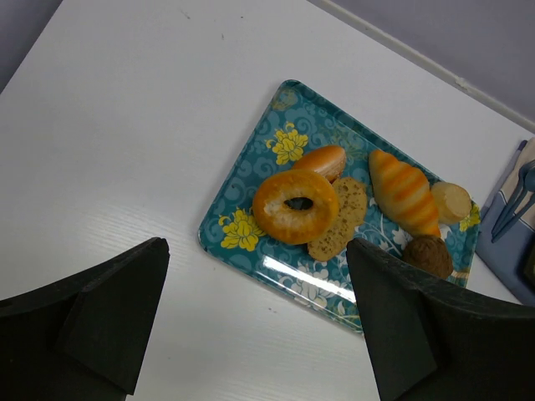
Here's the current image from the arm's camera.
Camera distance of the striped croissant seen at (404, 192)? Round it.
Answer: 17 inches
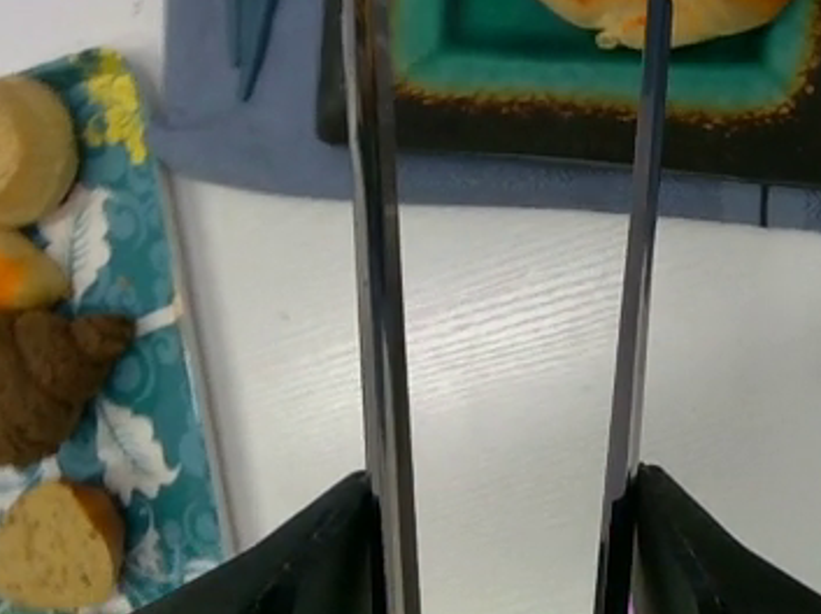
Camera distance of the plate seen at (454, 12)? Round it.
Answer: 13 inches
